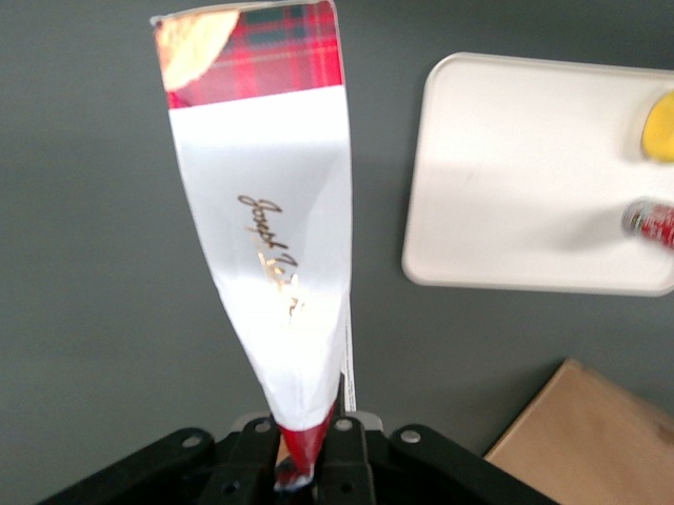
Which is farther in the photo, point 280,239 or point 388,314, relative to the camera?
point 388,314

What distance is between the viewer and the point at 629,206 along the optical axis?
49.6 centimetres

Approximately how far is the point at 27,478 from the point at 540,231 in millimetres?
808

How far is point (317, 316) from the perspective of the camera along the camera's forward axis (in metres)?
0.110

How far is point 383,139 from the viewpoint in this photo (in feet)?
1.509

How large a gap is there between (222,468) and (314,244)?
0.189 feet

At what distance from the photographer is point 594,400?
0.505 m

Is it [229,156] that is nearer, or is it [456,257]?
[229,156]

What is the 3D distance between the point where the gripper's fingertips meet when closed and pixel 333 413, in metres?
0.044

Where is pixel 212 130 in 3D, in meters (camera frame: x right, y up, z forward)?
(-0.032, 0.031, 0.101)

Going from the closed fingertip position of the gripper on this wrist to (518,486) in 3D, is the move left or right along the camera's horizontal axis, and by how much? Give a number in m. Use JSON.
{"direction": "right", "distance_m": 0.051}

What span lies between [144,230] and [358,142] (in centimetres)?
27.3

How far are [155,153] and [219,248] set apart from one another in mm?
405

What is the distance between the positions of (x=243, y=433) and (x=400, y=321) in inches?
17.54

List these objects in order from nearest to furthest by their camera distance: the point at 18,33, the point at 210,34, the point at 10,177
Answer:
the point at 210,34 < the point at 18,33 < the point at 10,177

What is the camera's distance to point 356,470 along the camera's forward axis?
0.089m

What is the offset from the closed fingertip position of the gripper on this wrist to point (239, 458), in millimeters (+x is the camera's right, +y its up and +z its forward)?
(-12, 4, -65)

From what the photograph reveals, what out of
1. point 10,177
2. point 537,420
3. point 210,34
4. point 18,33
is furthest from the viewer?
point 537,420

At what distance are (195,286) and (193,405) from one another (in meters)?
0.187

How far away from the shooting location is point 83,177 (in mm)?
461

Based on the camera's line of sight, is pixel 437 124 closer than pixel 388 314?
Yes

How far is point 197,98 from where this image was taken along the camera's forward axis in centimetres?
9.8

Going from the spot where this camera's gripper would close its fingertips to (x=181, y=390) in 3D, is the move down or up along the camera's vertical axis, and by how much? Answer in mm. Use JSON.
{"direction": "down", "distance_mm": 133}

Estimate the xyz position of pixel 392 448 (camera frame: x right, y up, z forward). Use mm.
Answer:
(14, -50, 107)

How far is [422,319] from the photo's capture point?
1.786 ft

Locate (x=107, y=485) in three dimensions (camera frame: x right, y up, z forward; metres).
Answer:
(-0.052, -0.052, 0.092)

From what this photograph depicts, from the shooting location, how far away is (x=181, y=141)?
103 mm
